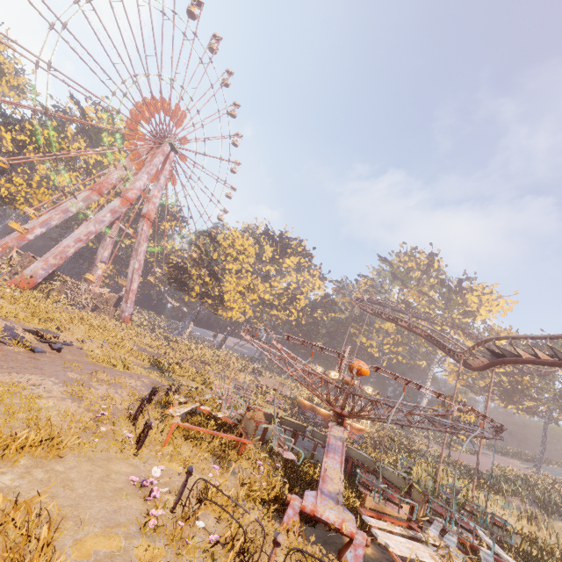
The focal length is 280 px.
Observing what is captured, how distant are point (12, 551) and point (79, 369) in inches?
364

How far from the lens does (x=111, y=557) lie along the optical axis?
12.1 feet

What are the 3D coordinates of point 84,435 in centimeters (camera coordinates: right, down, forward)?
(-448, 354, 641)

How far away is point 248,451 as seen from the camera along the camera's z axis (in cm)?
941

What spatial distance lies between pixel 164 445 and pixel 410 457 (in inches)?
301

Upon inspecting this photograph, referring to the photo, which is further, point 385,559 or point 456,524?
point 456,524

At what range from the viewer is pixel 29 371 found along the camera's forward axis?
380 inches

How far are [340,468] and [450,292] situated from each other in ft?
199

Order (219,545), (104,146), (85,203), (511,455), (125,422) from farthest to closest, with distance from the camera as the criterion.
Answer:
(104,146)
(511,455)
(85,203)
(125,422)
(219,545)

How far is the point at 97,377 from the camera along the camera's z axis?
10.6 m

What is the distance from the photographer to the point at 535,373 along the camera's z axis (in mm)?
38781

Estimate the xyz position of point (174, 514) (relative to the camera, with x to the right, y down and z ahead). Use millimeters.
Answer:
(-1946, 4252, 5125)

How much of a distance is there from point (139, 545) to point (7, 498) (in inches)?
77.2

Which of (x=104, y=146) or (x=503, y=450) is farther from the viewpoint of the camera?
(x=104, y=146)

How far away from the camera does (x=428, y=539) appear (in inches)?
257

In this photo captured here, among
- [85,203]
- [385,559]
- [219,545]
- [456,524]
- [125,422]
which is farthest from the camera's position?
[85,203]

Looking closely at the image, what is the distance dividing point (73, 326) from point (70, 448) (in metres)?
19.0

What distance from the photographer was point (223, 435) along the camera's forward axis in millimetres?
8461

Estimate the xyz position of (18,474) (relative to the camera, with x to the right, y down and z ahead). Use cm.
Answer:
(-417, 308, 447)

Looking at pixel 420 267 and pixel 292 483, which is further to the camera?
pixel 420 267

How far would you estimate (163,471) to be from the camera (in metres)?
6.35

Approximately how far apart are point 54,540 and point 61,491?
4.30ft

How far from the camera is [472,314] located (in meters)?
55.0
